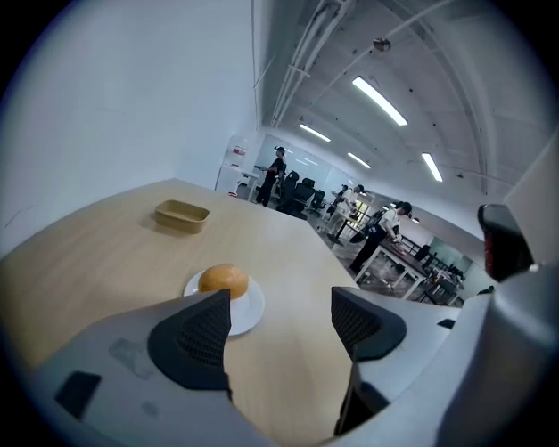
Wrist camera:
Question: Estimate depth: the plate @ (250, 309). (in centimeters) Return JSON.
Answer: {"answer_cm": 22.3}

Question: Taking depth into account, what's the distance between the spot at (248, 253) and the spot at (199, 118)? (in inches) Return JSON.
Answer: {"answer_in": 37.7}

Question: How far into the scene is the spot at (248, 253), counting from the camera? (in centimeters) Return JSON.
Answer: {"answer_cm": 38.9}

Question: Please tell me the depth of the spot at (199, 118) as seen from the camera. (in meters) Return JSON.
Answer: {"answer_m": 0.690}

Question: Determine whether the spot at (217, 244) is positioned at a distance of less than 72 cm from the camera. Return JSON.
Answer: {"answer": true}

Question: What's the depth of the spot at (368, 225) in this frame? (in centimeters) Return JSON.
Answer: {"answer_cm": 200.0}

